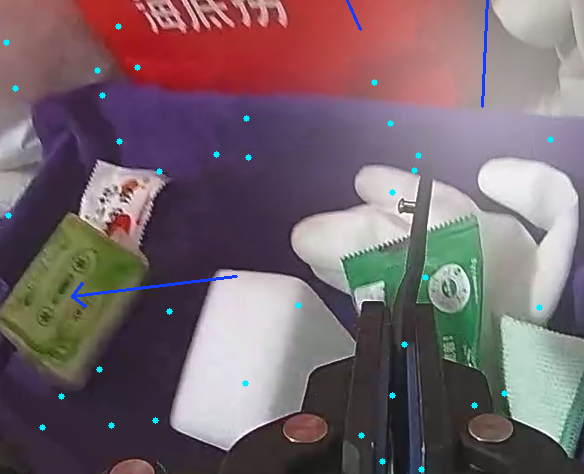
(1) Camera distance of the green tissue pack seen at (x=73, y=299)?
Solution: 25.5 centimeters
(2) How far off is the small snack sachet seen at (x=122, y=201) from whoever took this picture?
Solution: 31.6 centimeters
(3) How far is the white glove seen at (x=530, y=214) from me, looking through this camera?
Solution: 19.8 centimeters
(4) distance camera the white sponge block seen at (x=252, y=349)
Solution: 14.3 centimeters
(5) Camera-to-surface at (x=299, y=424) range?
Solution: 8.4 centimeters
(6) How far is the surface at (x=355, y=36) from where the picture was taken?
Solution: 22.3 centimeters
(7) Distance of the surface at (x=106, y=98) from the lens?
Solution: 33.8 centimeters
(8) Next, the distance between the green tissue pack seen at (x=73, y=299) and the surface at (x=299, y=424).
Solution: 20.2 centimeters
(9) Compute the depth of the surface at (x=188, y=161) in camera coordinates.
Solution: 31.0 centimeters
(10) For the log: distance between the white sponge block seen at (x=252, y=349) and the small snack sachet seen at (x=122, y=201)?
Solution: 20.0 centimeters
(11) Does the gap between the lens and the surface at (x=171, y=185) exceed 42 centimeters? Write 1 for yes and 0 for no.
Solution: 0
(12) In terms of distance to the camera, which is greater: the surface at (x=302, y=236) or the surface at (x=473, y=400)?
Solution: The surface at (x=302, y=236)
